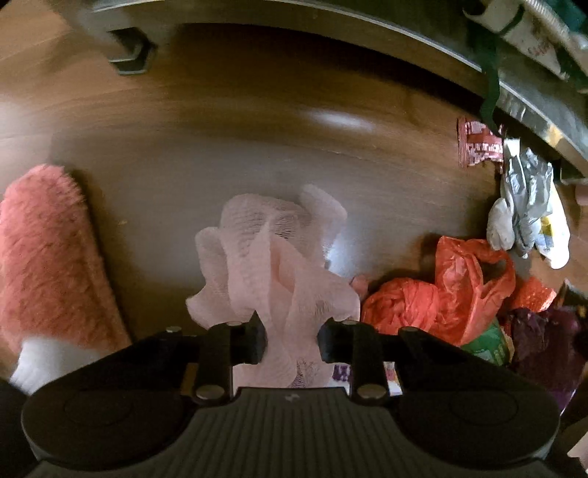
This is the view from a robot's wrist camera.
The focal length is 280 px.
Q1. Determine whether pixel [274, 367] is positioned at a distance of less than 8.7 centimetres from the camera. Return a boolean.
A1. False

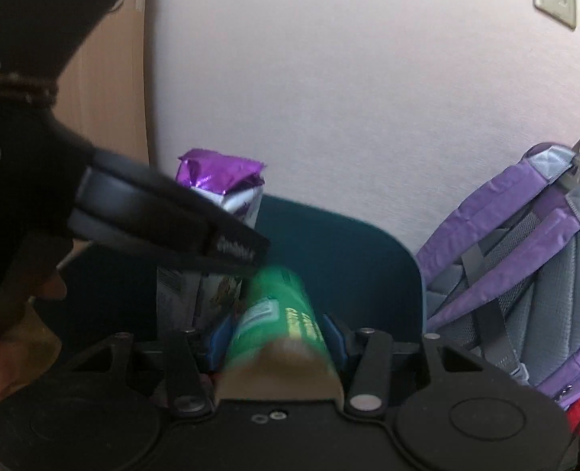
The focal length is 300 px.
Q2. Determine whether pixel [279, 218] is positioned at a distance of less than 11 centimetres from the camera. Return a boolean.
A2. False

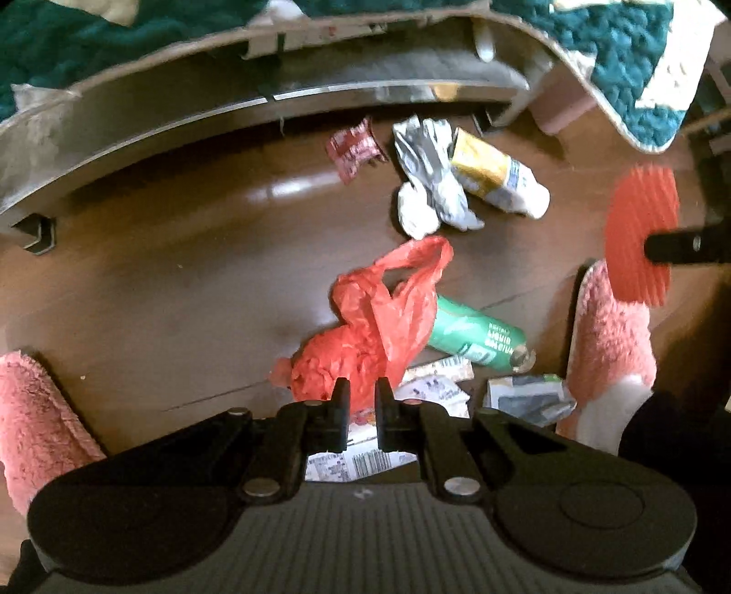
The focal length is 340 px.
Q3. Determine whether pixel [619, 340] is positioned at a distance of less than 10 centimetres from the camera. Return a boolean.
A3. False

